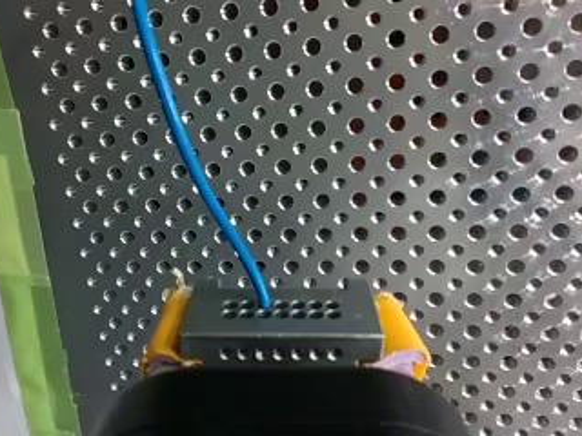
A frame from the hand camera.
1. Can you tell how far the black connector block @ x=280, y=320 is from the camera?
roughly 10.7 cm
2. Can you tell how far point x=280, y=162 is from the camera?
roughly 30.2 cm
3. the depth at point x=391, y=64?
roughly 27.1 cm
4. Which has the larger depth value, point x=270, y=220 or point x=402, y=39?
point x=270, y=220
5. What's the range from the camera to point x=430, y=148?
roughly 28.2 cm
6. I want to know how far point x=251, y=169 is from the camera.
roughly 30.6 cm
